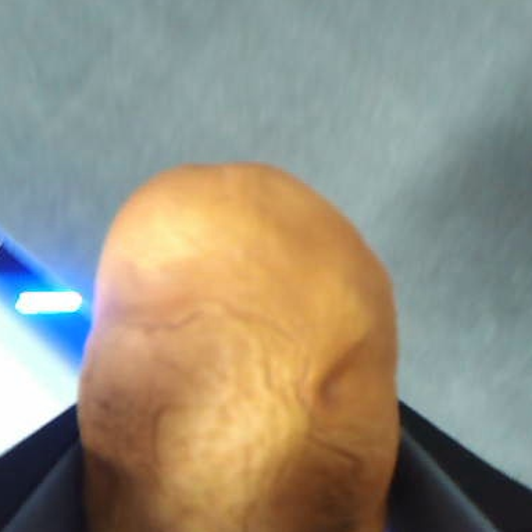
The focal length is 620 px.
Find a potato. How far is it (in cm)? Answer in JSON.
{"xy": [238, 368], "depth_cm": 8.5}
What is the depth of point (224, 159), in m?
0.30
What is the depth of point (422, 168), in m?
0.30
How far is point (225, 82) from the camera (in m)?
0.30
